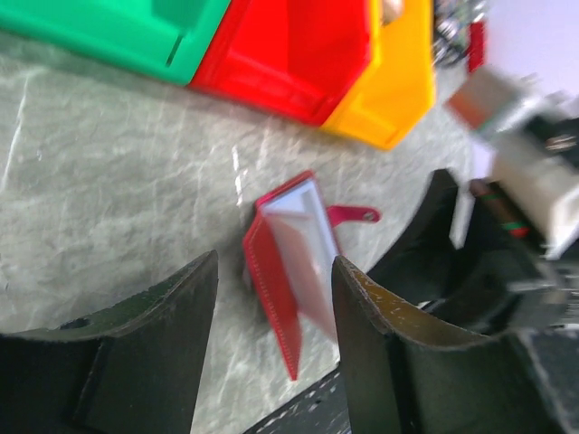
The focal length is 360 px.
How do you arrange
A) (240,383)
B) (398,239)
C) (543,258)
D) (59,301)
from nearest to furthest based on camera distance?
(543,258), (59,301), (398,239), (240,383)

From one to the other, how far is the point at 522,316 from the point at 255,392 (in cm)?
19.8

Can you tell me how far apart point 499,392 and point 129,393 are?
0.063 m

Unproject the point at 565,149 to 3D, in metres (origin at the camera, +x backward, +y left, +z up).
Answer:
(-0.131, -0.104, 0.026)

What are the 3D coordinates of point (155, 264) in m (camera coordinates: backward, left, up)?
(-0.217, 0.082, -0.028)

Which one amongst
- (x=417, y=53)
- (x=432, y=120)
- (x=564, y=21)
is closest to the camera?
(x=417, y=53)

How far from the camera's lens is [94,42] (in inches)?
6.49

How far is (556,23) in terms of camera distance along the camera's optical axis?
616mm

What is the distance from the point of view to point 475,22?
0.674m

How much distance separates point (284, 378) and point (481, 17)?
74.5 centimetres

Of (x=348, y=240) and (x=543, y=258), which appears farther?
(x=348, y=240)

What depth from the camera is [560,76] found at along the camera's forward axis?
620 millimetres

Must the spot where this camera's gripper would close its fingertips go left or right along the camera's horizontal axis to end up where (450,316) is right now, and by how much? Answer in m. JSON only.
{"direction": "right", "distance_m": 0.084}

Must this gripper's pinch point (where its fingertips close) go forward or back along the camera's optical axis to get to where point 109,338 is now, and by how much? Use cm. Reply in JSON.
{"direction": "back", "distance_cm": 8.8}

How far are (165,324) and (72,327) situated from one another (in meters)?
0.020

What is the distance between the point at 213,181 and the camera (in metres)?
0.250

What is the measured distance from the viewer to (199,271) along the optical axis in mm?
118

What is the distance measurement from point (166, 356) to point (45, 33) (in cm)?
15.5

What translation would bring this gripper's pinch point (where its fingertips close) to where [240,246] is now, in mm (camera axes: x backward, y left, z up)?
(-117, 30, -3)

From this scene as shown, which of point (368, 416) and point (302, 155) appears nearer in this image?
point (368, 416)

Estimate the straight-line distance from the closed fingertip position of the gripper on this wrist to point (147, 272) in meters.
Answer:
0.103

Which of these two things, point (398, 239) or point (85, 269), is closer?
point (85, 269)

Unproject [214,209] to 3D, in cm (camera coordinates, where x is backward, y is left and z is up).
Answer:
(-25.0, 5.2, 0.7)

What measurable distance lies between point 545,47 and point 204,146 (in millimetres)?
698

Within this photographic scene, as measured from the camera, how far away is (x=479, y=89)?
0.150m

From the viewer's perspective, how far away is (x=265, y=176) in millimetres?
287

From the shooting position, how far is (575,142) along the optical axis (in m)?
0.129
